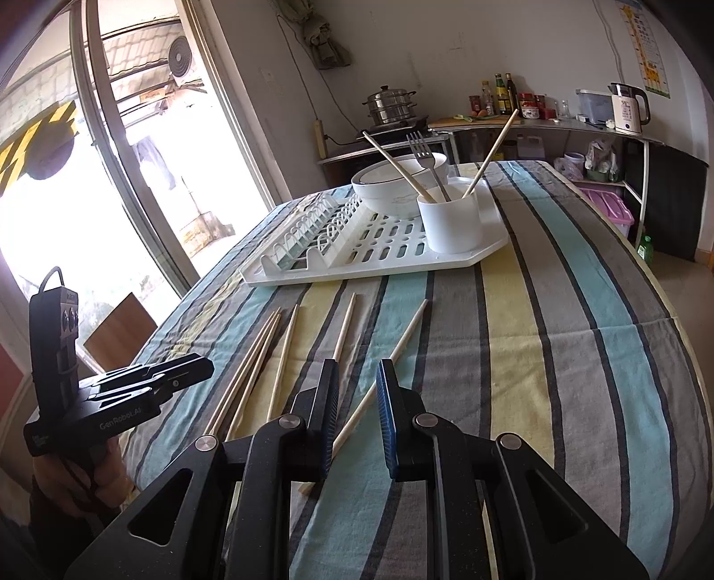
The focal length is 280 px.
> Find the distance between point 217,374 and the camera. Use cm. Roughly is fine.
Approx. 27 cm.
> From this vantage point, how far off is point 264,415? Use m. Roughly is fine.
Approx. 0.21 m.
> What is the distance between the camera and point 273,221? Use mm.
Approx. 650 mm.
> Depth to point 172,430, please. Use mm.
Approx. 219 mm.
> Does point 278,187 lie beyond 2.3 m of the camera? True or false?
False.
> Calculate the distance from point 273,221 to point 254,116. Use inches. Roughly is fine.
Approx. 32 in.
